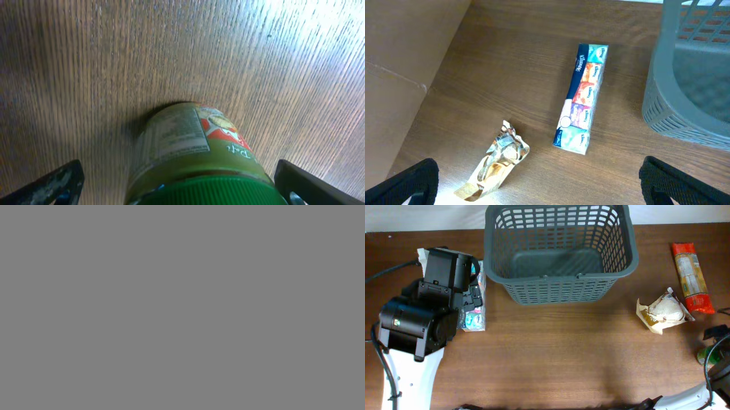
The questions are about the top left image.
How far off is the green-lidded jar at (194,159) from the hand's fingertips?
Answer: About 0.034 m
